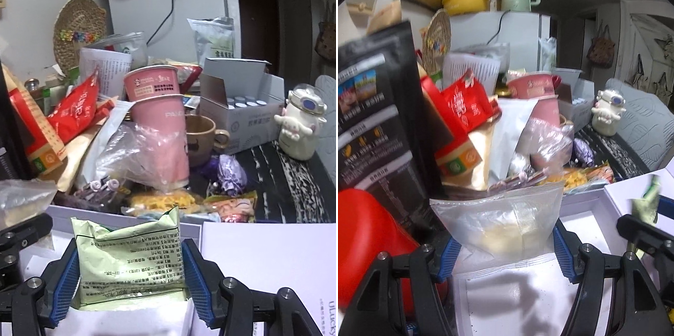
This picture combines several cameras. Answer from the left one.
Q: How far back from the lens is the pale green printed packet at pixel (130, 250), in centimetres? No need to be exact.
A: 10 cm.
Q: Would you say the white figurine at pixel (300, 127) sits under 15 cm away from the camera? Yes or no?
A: No.
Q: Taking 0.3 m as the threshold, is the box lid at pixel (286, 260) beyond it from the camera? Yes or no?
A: No.
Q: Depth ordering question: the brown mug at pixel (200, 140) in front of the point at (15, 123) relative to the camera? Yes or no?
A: No.
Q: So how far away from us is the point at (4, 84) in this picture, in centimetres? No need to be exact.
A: 17 cm.
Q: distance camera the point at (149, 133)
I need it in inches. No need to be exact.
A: 10 in.
